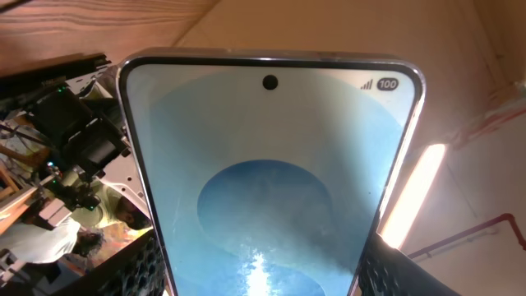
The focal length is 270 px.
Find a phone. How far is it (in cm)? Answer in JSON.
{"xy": [271, 131], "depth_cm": 7.3}
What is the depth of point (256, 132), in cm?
7.3
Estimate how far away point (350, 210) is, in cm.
8.5
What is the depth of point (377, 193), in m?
0.08
